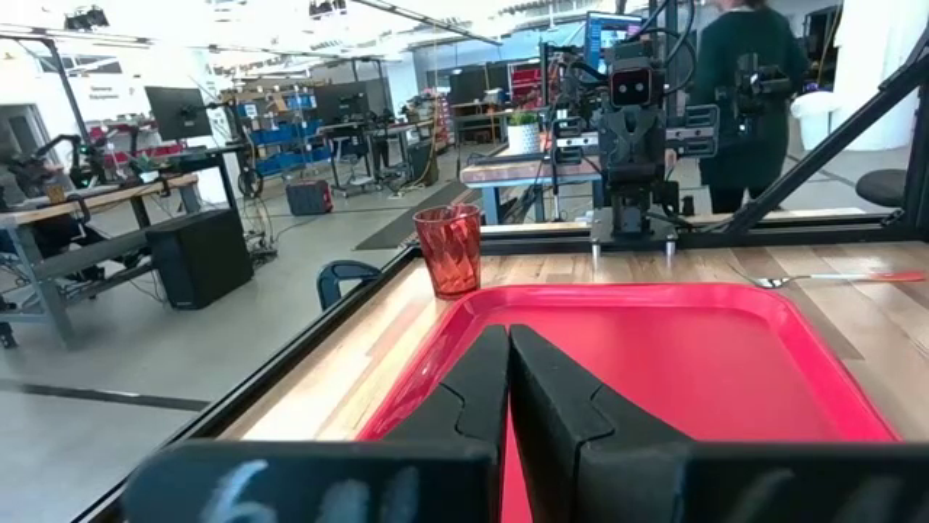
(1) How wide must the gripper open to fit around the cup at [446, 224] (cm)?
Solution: Around 7.4 cm
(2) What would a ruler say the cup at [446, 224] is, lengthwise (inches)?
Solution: Around 4.9 in
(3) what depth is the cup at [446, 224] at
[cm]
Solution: Around 60.7 cm
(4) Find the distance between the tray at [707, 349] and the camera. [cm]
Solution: Around 43.2 cm
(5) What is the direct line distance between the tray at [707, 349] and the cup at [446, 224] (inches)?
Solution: Around 13.0 in
